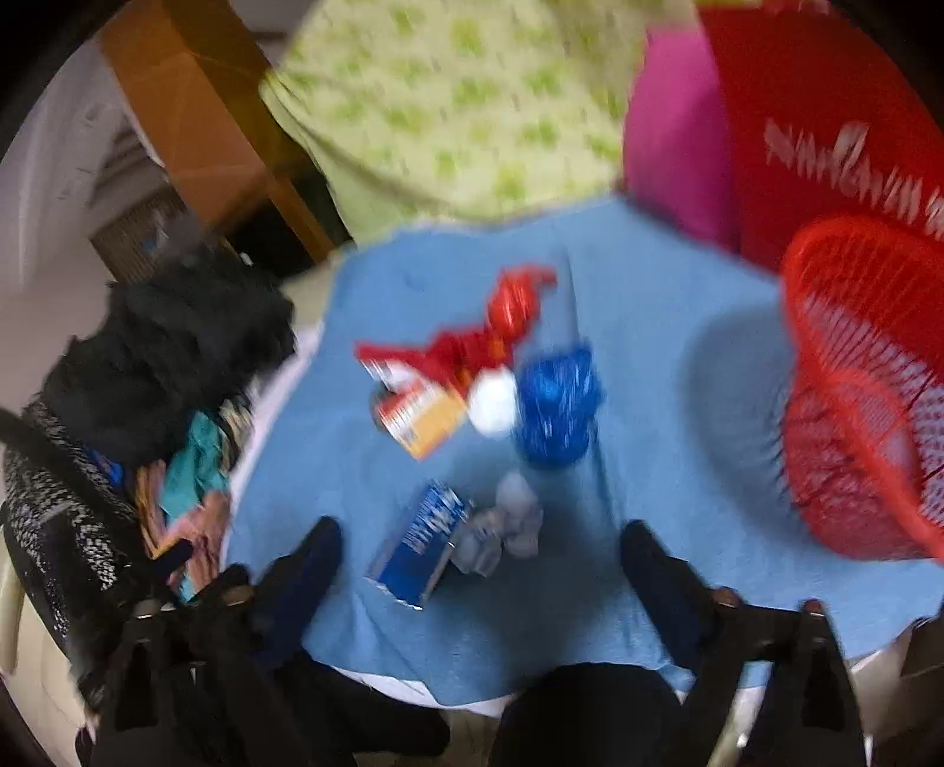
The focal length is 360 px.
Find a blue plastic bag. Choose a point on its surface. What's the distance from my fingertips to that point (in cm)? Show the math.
Where the fingertips would meet: pixel (481, 515), depth: about 12.9 cm
Blue plastic bag: pixel (559, 390), depth: about 24.1 cm
Ahead = object depth - fingertip depth = 24.1 - 12.9 = 11.2 cm
Right of the fingertips: about 5.4 cm
Down from the fingertips: about -5.4 cm
Total distance = sqrt(ahead^2 + right^2 + down^2) = sqrt(11.2^2 + 5.4^2 + (-5.4)^2) = 13.6 cm
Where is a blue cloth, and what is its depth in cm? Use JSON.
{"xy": [693, 358], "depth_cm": 27.3}
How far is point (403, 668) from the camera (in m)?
0.230
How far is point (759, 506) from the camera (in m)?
0.180
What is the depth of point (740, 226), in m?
0.312
